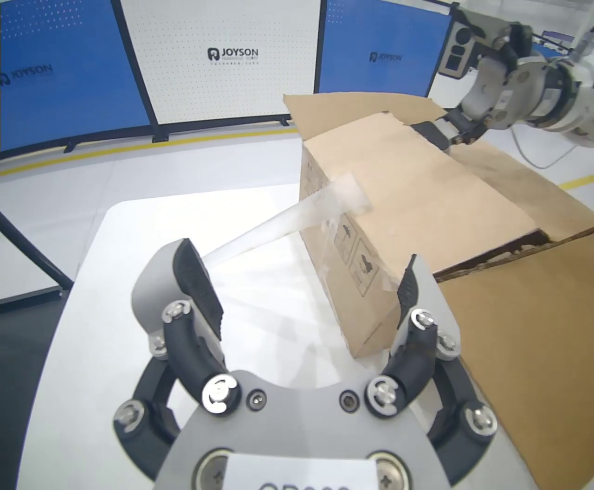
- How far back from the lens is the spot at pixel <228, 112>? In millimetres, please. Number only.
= 2019
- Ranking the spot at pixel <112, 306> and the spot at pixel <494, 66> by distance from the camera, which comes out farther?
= spot at pixel <112, 306>
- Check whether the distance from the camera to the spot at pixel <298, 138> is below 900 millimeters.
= No
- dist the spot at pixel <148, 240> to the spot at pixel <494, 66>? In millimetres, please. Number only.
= 506
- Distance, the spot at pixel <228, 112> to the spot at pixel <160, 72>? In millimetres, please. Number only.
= 579
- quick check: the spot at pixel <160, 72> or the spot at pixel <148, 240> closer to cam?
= spot at pixel <148, 240>
